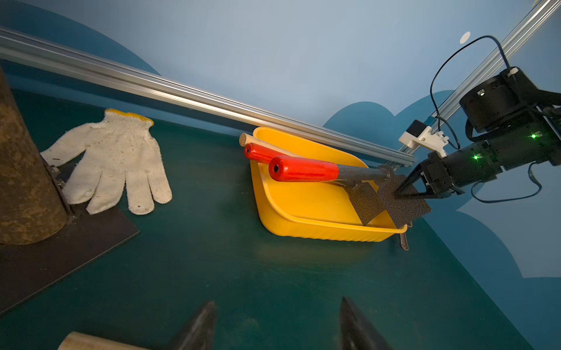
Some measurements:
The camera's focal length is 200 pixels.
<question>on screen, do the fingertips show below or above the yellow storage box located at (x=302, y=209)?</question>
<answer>below</answer>
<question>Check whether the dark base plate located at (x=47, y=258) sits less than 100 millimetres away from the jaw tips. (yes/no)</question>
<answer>no</answer>
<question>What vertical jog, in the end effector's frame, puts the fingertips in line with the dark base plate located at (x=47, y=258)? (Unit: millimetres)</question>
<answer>59 down</answer>
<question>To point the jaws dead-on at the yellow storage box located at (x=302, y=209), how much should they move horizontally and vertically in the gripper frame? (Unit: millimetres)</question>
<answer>55 right, 134 down</answer>
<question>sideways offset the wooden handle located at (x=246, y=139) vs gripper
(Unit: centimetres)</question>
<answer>5 left</answer>
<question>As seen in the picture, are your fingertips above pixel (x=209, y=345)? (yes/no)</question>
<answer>yes</answer>
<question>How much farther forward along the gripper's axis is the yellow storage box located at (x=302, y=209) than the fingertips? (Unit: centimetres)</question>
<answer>29</answer>
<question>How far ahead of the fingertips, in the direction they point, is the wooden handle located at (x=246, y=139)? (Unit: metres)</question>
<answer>0.26</answer>
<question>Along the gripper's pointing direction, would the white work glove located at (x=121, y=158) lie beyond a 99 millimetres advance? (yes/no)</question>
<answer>yes</answer>
